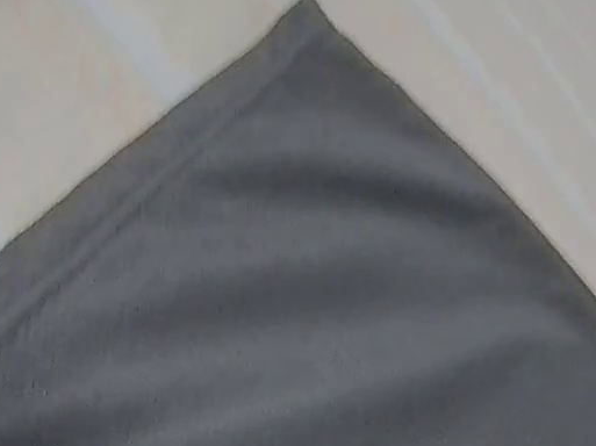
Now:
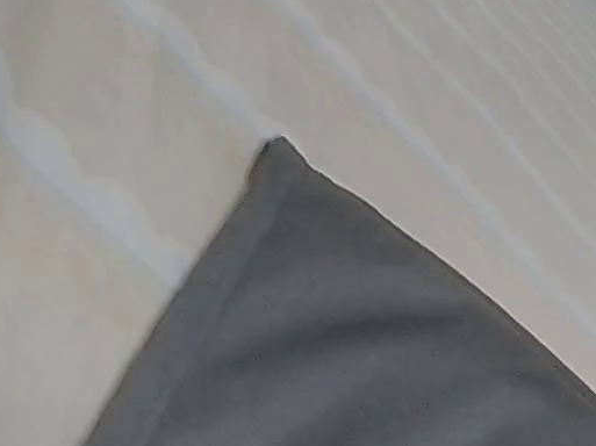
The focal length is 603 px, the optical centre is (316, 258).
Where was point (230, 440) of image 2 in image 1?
[207, 250]
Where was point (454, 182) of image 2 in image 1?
[498, 100]
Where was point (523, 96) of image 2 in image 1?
[583, 53]
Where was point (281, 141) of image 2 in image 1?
out of view
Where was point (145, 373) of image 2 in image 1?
[129, 163]
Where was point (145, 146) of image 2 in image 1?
out of view
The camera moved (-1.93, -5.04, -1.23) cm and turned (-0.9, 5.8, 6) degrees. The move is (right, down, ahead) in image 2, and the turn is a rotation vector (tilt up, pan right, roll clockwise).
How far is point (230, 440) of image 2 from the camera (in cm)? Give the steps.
In image 1: (207, 250)
Lens distortion: small
Without the rotation = (207, 250) rotated by (0.9, -5.8, -6) degrees = (142, 255)
Disparity in y = 255 − 440 = -185 px
Pixels from centre = 255 − 258 = -3 px
Depth = (focal length × move down − pixels from centre × move ahead) ÷ disparity = (603 × (-5.04) − (-3) × (-1.23)) ÷ (-185) = (-3039.12 − 3.69) ÷ (-185) = -3042.81 ÷ (-185) = 16.4 cm
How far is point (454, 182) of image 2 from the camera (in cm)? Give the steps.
In image 1: (498, 100)
Lens distortion: too large to triangulate
Depth ≈ 30.0 cm
